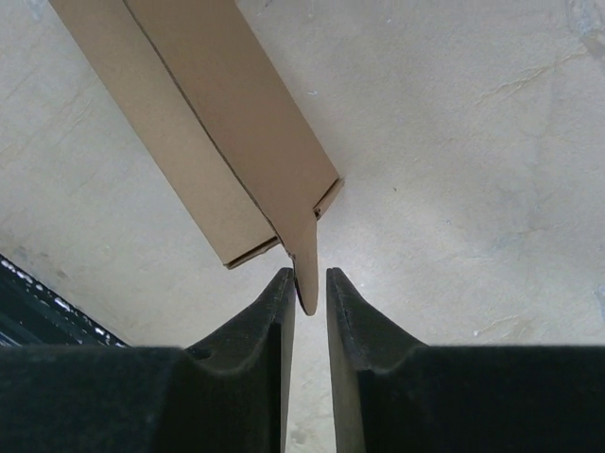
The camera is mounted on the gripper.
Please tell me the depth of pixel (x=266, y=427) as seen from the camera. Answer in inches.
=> 3 inches
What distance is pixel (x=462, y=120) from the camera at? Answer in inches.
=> 10 inches
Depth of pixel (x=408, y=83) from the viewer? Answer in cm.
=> 24 centimeters
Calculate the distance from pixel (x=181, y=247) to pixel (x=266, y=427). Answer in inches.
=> 9 inches
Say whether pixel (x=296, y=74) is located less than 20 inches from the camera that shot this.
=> yep
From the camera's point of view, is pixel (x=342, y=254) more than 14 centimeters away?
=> yep
